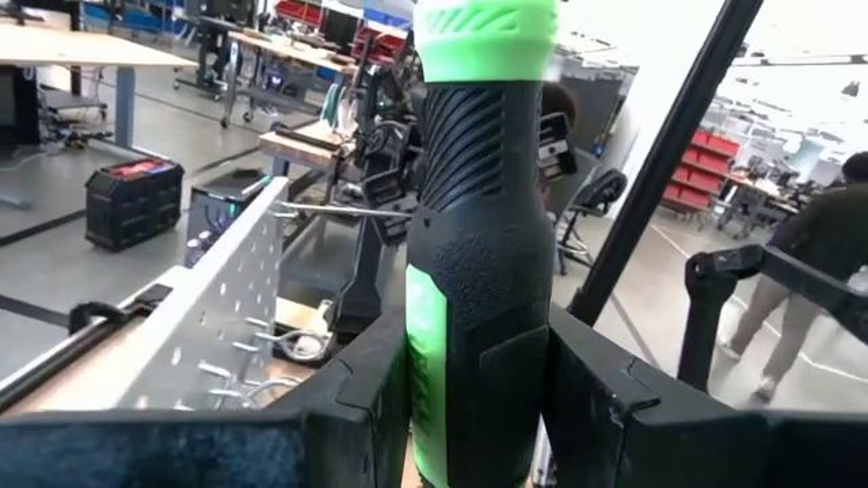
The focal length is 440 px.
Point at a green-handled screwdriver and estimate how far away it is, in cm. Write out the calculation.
Pixel: (480, 239)
Edge pixels: (407, 243), (552, 244)
Size in pixels = sqrt((552 - 407)**2 + (244 - 243)**2) = 145 px
Real size ~ 2.7 cm
Distance = focal length * real size / size in pixels = 440 * 2.7 / 145 = 8.2 cm
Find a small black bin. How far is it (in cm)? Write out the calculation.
Pixel: (133, 189)
Edge pixels: (87, 205), (179, 205)
Size in pixels = 179 - 87 = 92 px
Real size ~ 47.2 cm
Distance = focal length * real size / size in pixels = 440 * 47.2 / 92 = 225.7 cm
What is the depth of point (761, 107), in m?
4.74
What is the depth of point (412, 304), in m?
0.08
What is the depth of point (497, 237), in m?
0.08
